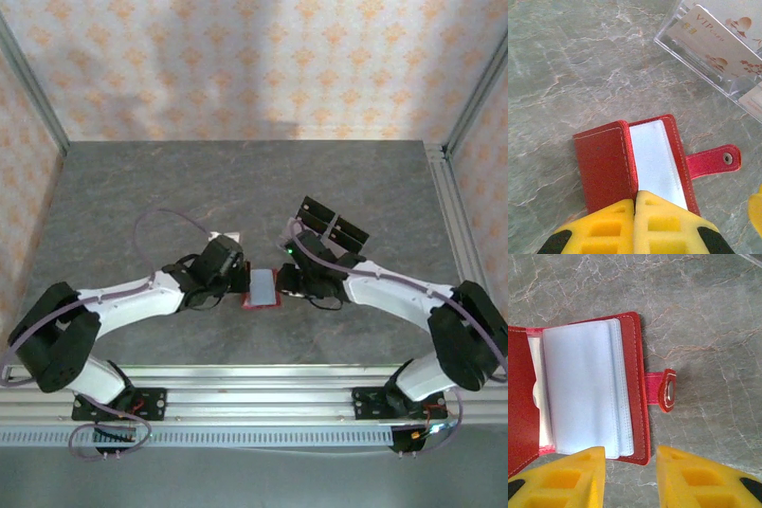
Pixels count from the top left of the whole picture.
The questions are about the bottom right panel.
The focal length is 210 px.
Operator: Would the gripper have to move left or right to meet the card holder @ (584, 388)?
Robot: left
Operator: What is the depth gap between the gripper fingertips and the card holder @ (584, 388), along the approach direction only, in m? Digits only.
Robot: 0.062
